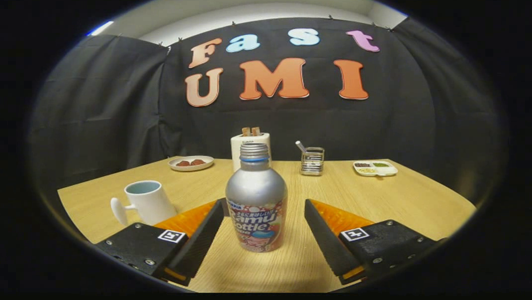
so where's the bottle relative to the camera? x, y, z please, in cm, axes x right, y down, z forward.
Answer: (-0.4, 4.7, 16.2)
Relative to the camera, where is the white cup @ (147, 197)? Axes are x right, y down, z forward; units are cm.
Answer: (-18.3, 9.3, 20.7)
